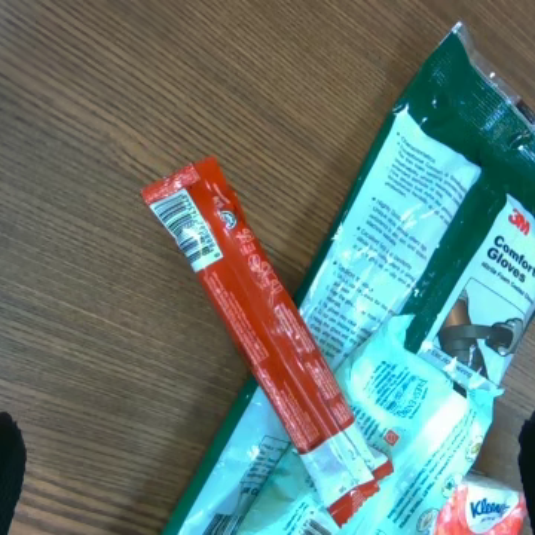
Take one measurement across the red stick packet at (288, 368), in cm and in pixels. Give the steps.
Real size ≈ 15.1 cm
Opposite edges: (175, 172), (364, 499)
Apparent size = √((364 − 175)² + (499 − 172)²) = 378 px
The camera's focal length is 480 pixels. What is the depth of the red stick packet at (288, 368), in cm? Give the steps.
Distance = focal length × real size / apparent size = 480 × 15.1 / 378 = 19.2 cm
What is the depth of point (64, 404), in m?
0.189
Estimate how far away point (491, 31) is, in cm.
24.4
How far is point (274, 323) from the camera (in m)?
0.192
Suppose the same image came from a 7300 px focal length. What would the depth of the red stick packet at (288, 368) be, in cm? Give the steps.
Distance = focal length × real size / apparent size = 7300 × 15.1 / 378 = 291.6 cm
